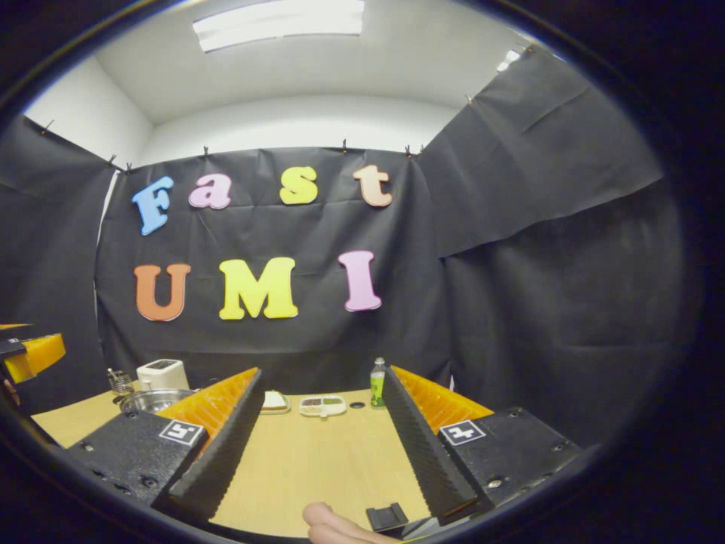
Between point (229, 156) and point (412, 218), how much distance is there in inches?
42.91

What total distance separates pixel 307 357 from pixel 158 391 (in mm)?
660

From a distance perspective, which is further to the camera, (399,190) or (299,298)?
(399,190)

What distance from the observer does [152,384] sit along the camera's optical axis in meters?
0.487

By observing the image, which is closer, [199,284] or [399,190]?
[199,284]

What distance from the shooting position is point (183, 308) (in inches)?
33.67

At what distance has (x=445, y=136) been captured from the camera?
103.8 centimetres

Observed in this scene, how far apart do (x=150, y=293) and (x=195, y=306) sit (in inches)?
9.68

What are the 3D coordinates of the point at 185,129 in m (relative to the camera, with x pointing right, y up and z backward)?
(-1.425, 1.431, -1.301)

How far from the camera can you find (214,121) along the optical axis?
1.395 m

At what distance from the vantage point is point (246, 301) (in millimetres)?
982

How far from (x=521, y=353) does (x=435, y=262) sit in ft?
2.146

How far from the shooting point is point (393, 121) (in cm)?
182.5

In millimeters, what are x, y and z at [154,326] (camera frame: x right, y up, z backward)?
(-919, -282, -762)

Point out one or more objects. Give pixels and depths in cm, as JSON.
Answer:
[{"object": "pot", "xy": [154, 399], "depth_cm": 38.5}]

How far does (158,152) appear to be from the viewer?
3.933ft

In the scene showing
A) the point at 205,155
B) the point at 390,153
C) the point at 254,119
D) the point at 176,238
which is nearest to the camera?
the point at 176,238

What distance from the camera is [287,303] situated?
3.378 feet
